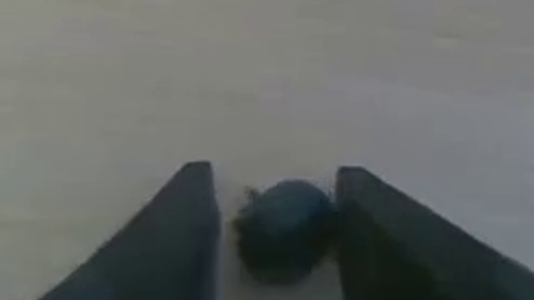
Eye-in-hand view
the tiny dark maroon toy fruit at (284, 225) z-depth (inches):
3.9
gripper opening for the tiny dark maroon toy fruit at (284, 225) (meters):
0.014
